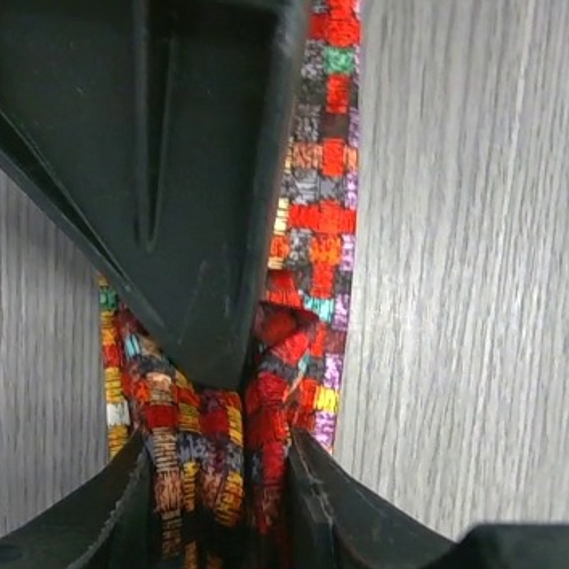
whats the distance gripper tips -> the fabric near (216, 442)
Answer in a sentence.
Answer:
The Euclidean distance from the gripper fingertips to the fabric near (216, 442) is 1.9 cm.
